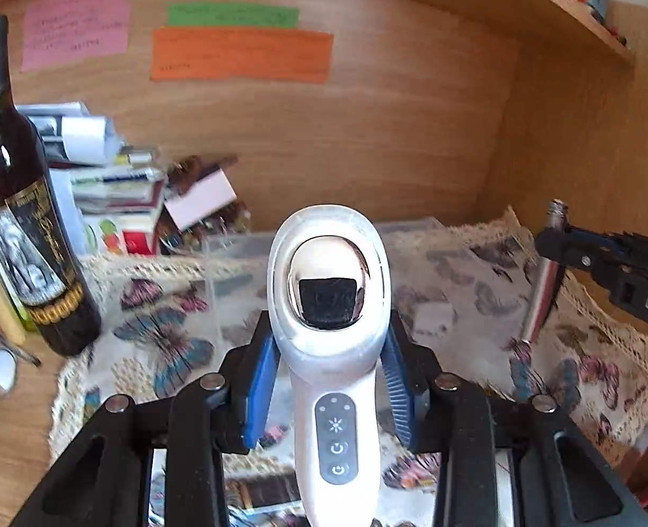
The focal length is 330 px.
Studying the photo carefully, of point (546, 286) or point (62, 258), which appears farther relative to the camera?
point (62, 258)

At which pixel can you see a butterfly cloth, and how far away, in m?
(161, 346), 0.252 m

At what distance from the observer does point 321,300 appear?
10.2 cm

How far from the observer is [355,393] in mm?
100

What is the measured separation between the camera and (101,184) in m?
0.23

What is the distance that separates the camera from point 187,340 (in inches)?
10.46

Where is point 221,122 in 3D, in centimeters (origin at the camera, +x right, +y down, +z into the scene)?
(-11.9, -16.0, 33.9)

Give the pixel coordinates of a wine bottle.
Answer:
(19, 213)

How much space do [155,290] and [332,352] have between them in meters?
0.26

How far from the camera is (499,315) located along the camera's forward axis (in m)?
0.34

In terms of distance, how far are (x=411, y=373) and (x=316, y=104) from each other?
356mm

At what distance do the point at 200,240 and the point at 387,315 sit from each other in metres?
0.27

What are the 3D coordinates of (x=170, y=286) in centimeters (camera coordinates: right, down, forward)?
(-15.3, 2.5, 30.1)

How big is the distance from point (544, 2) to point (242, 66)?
12.24 inches

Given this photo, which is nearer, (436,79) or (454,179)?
(436,79)

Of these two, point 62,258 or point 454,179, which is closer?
point 62,258

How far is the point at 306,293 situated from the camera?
10.3 cm

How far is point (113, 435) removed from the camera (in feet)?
0.19

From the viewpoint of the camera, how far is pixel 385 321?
0.10m
